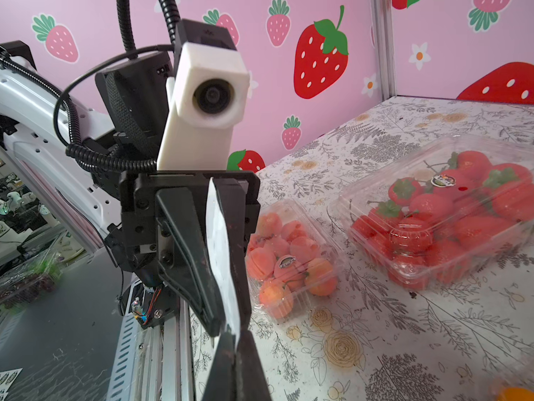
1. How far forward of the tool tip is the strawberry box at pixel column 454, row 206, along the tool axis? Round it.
0.19 m
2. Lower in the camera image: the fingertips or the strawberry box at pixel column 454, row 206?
The fingertips
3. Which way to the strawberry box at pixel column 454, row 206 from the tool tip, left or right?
Right
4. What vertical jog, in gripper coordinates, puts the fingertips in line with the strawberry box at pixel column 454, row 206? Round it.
Down: 0.03 m
